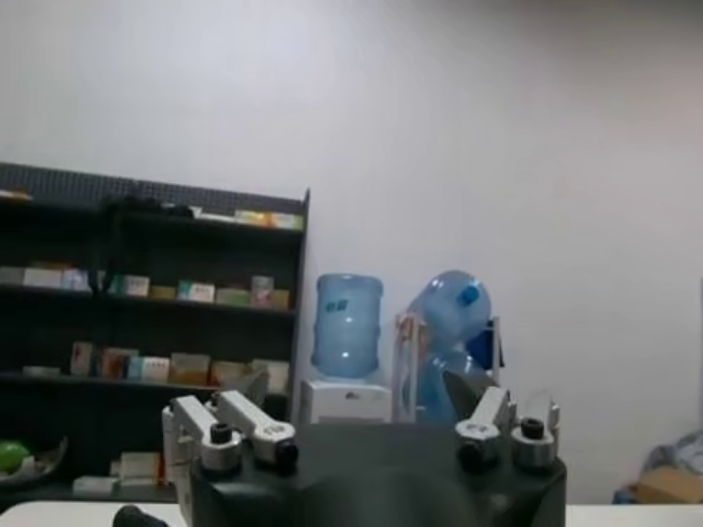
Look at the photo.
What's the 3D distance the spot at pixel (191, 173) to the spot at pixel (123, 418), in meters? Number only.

1.04

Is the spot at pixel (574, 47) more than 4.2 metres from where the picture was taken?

nope

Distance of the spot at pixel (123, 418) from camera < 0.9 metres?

nope

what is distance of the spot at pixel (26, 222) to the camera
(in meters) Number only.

1.83

